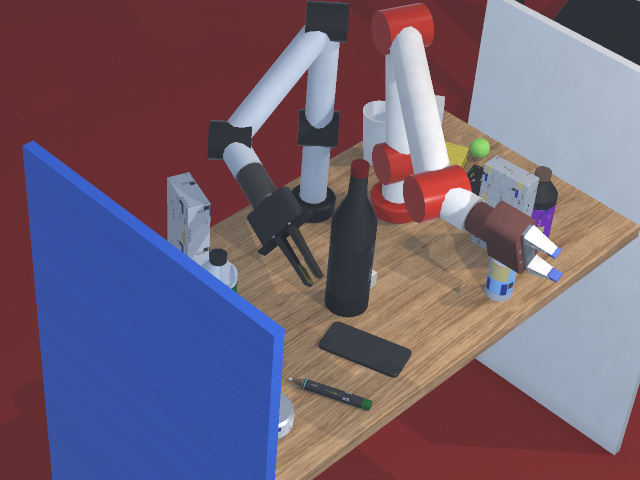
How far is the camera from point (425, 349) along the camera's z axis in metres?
2.42

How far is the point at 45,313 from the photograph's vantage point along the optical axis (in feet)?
7.80

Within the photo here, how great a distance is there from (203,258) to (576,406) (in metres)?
1.21

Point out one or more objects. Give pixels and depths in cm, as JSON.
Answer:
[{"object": "ball", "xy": [479, 148], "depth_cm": 280.2}, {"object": "box", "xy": [188, 217], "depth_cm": 238.9}]

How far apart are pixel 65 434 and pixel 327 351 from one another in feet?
1.67

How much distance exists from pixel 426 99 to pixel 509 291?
38.6cm

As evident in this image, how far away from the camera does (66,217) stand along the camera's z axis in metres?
2.17

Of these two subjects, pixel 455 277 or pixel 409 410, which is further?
pixel 409 410

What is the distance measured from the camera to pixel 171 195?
244.1 centimetres

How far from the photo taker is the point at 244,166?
2.33m

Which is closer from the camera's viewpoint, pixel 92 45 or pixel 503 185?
pixel 503 185

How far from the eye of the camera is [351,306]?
2.45 meters

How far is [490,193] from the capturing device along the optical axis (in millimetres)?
2544

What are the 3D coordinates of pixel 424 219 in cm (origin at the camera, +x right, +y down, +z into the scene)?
(16.3, -3.2, 224.8)

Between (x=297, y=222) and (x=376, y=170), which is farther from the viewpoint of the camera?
(x=376, y=170)

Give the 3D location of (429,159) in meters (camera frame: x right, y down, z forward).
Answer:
(0.174, -0.128, 2.282)

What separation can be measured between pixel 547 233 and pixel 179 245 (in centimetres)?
67.3

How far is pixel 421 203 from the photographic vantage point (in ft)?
7.35
